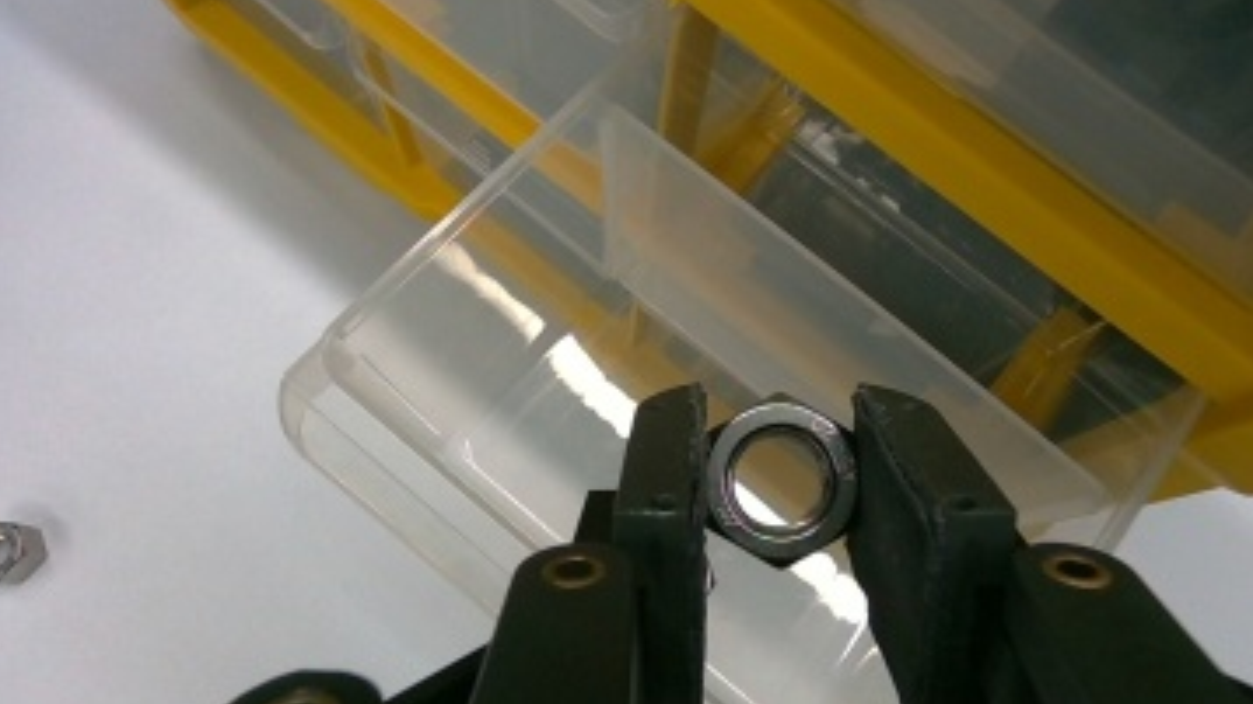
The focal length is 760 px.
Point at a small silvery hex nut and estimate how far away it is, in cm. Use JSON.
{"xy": [12, 551], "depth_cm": 26.6}
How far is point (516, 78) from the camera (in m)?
0.21
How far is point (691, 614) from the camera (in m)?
0.08
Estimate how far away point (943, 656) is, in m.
0.08
